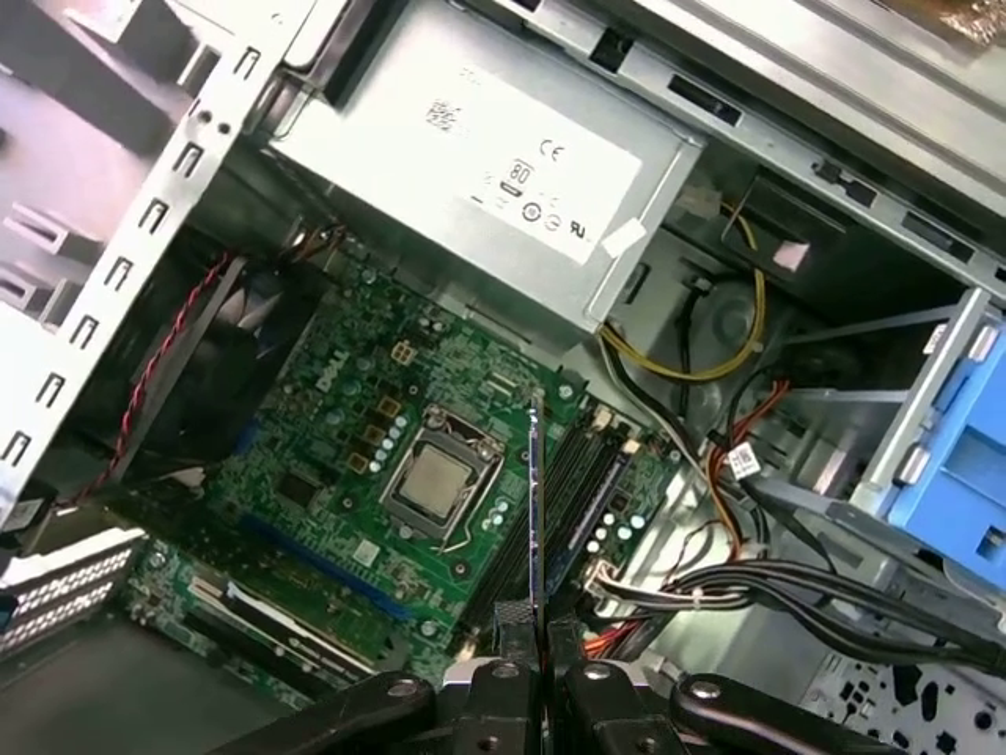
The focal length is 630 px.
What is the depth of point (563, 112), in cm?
21.9
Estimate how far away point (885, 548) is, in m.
0.259
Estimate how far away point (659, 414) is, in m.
0.354
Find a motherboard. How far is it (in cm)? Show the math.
Location: (351, 549)
Edge pixels: (230, 669), (534, 362)
Apparent size = sqrt((534 - 230)^2 + (669 - 362)^2) = 432 px
Physical size ≈ 24.8 cm
Depth = focal length * physical size / apparent size = 630 * 24.8 / 432 = 36.2 cm
